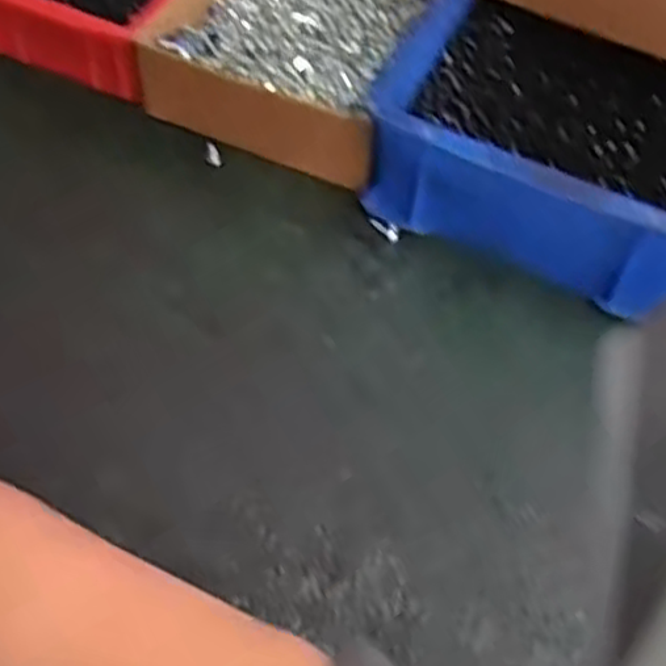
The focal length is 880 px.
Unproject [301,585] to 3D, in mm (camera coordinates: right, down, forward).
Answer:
(-15, 118, 406)

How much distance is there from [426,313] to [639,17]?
0.201 m

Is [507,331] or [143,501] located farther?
[507,331]

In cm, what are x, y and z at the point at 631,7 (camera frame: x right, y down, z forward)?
(16.5, -18.0, 48.7)

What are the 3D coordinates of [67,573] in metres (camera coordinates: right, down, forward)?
(-0.092, 0.084, 0.306)

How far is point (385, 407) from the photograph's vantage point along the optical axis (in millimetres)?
464

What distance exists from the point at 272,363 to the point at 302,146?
0.506 ft

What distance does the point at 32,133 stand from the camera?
0.584 meters

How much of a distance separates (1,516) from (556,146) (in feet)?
1.286

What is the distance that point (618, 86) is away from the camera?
0.555 meters

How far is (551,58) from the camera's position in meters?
0.565

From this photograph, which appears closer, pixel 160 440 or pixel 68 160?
pixel 160 440

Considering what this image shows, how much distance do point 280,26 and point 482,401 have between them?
0.303 m

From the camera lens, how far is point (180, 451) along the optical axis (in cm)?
44.2

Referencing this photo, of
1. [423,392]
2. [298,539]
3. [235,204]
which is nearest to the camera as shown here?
[298,539]

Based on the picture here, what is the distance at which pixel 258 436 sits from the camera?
1.473 ft

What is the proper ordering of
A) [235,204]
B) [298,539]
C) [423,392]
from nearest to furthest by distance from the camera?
[298,539], [423,392], [235,204]

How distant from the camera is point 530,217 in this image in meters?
0.479

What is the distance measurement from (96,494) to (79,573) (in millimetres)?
123

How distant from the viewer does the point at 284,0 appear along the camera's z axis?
621 millimetres

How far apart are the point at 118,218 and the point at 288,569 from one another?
0.813 feet

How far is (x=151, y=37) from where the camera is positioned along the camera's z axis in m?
0.547

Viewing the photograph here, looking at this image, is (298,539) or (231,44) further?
(231,44)
